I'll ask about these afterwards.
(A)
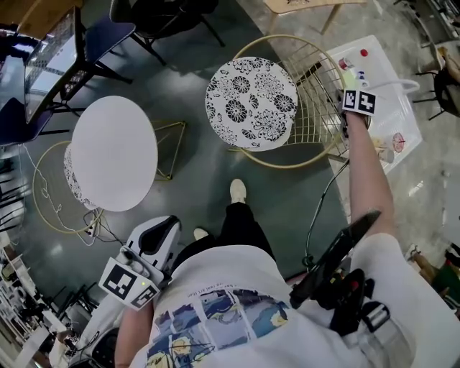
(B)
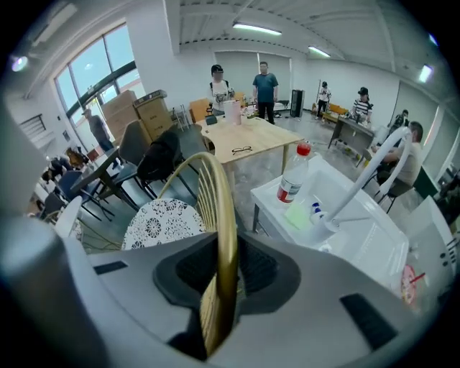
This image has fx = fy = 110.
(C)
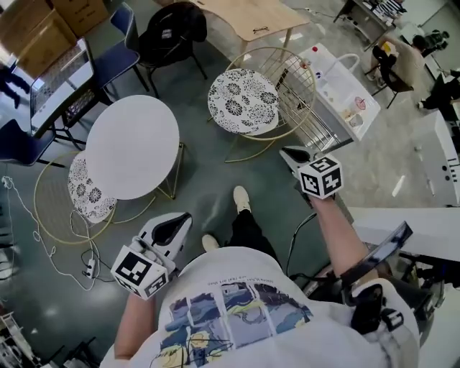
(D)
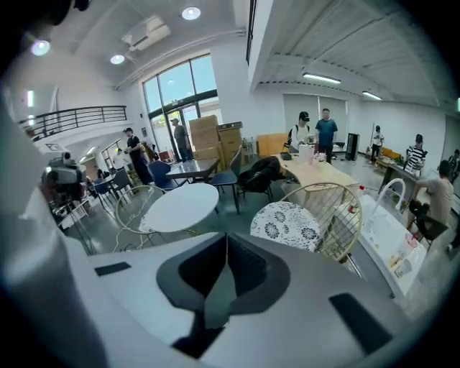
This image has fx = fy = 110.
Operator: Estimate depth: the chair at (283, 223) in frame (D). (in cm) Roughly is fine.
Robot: 62 cm.
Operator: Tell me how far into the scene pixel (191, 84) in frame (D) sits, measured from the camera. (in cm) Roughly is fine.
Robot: 350 cm.
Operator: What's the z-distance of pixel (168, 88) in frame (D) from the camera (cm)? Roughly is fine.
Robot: 360 cm.
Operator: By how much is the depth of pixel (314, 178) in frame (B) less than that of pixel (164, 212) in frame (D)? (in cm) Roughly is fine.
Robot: 21 cm.
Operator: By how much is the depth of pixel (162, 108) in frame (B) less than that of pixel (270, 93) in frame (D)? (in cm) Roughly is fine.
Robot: 135 cm.
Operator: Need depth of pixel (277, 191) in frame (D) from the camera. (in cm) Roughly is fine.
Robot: 205 cm.
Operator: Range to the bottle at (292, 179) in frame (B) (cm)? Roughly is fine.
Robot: 30 cm.
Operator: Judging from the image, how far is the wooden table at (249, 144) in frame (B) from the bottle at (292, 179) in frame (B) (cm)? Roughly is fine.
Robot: 60 cm.
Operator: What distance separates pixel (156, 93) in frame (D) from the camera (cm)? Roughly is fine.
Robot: 364 cm.
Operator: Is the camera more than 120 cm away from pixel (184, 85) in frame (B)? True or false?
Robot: True.
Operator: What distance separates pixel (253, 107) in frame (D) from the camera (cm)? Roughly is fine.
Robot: 367 cm.
